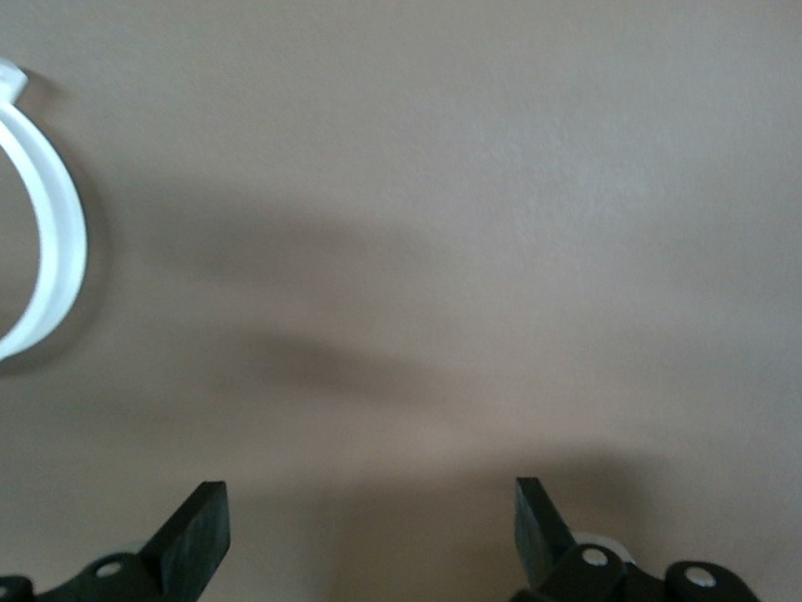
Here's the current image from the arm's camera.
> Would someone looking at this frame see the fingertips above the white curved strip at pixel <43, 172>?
No.
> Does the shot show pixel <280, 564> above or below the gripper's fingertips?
In the shot, pixel <280, 564> is below the gripper's fingertips.
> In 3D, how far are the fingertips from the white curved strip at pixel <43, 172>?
The distance separating the white curved strip at pixel <43, 172> from the fingertips is 22.7 cm.
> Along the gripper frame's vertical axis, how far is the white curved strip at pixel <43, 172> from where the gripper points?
The gripper's vertical error to the white curved strip at pixel <43, 172>, expressed in its own frame, is 12.2 cm up.
